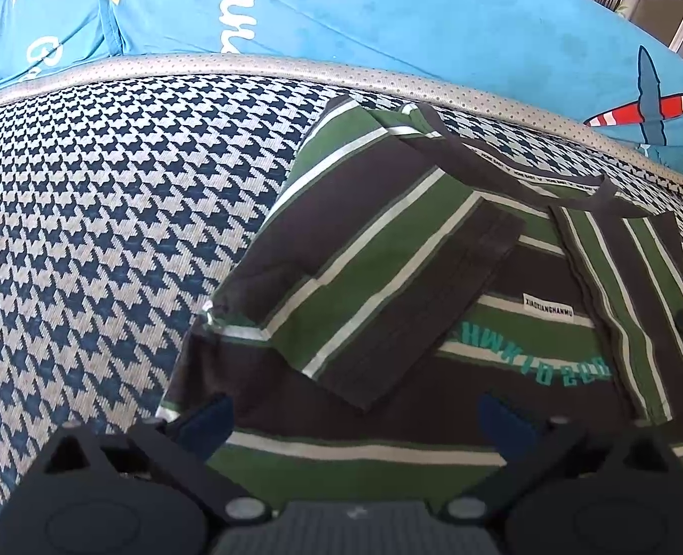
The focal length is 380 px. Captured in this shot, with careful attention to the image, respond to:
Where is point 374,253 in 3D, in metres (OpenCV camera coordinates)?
(0.017, -0.013, 0.200)

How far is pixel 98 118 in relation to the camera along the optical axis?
0.27 m

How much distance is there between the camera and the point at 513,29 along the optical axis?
11.51 inches

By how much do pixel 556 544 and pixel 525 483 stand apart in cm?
1.9

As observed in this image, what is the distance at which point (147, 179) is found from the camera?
0.23m

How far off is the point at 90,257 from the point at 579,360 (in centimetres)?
29.9

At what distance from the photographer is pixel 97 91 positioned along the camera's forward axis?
301mm

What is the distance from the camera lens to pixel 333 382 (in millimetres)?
160

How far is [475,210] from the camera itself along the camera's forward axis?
9.00 inches

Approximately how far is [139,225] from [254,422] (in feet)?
0.47

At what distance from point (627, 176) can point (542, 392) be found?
320 millimetres

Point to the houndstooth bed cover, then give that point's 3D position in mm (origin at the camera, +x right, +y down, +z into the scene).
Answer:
(95, 240), at (-157, -27, 201)

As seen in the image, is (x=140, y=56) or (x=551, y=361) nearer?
(x=551, y=361)

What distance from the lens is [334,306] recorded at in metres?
0.18

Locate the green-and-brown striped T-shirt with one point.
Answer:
(397, 315)

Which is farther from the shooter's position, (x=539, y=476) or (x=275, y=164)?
(x=275, y=164)

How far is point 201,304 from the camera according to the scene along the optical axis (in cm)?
18.7

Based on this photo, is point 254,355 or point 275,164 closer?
point 254,355

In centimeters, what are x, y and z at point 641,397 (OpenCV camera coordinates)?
(18.7, 7.0, 16.9)
